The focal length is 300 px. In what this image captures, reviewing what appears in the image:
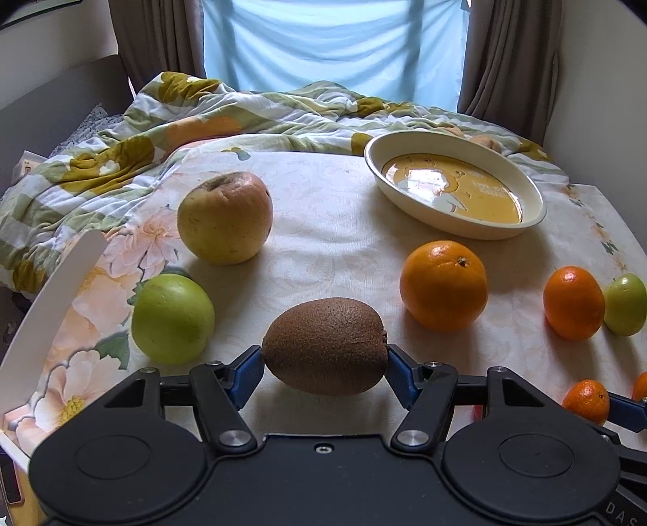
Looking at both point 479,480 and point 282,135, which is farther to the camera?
point 282,135

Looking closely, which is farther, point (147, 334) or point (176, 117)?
point (176, 117)

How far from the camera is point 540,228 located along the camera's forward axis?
0.26 m

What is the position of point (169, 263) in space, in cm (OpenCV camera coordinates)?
(-12.4, -1.6, 21.9)

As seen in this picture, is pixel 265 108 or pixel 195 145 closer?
pixel 195 145

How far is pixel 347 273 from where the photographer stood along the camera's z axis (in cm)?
21.3

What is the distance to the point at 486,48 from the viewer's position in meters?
0.86

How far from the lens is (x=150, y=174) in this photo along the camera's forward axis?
70.3 cm

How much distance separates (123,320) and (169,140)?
0.76 meters

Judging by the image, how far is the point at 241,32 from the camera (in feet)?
3.44

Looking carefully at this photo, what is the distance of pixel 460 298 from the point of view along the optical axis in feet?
0.51

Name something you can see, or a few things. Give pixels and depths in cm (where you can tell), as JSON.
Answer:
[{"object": "yellow apple", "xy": [225, 217], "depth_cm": 17.8}, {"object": "rumpled quilt", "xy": [121, 142], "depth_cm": 69.6}, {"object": "brown kiwi", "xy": [326, 346], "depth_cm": 12.2}, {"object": "white card", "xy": [49, 308]}]

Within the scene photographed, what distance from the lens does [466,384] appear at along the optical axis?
3.53 inches

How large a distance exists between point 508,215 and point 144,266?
0.34m

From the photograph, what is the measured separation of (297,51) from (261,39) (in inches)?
7.63

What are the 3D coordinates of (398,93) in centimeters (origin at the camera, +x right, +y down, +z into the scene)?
(36.1, -92.6, 123.4)

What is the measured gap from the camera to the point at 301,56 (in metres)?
1.14

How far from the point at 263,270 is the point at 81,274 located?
16.0 cm
